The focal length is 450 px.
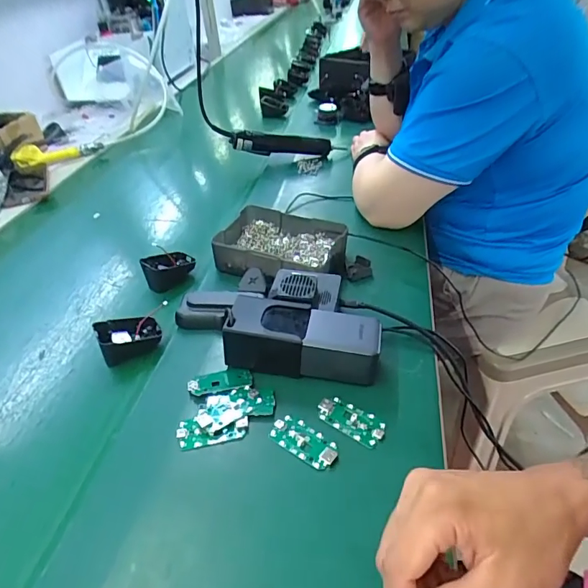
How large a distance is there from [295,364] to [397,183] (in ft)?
1.06

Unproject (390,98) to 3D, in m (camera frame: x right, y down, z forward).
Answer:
(0.173, -0.349, 0.803)

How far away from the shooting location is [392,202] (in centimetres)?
65.4

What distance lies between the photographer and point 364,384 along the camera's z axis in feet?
1.49

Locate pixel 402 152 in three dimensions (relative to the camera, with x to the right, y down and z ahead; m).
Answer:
(0.149, -0.194, 0.616)

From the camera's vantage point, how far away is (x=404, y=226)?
69.3 centimetres

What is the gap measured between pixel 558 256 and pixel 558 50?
0.31 m

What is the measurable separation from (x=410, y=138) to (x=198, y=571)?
1.794 feet

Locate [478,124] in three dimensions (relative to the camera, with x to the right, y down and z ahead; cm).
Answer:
(23.1, -21.2, 56.3)

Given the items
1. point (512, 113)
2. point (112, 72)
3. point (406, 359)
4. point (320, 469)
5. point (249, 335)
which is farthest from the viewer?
point (112, 72)

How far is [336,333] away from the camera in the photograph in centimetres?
44.5

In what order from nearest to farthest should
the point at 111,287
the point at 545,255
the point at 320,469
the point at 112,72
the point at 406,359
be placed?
the point at 320,469, the point at 406,359, the point at 111,287, the point at 545,255, the point at 112,72

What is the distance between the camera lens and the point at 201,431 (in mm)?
414

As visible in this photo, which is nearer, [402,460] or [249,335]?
[402,460]

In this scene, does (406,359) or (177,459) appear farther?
(406,359)

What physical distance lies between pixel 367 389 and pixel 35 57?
1.35 meters

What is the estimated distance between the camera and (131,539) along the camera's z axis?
348 millimetres

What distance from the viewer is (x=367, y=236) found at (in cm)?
63.5

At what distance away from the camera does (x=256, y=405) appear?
16.98 inches

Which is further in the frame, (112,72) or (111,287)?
(112,72)

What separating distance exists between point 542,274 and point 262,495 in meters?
0.60

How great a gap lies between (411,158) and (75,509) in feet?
1.80

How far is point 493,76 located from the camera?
1.774 feet
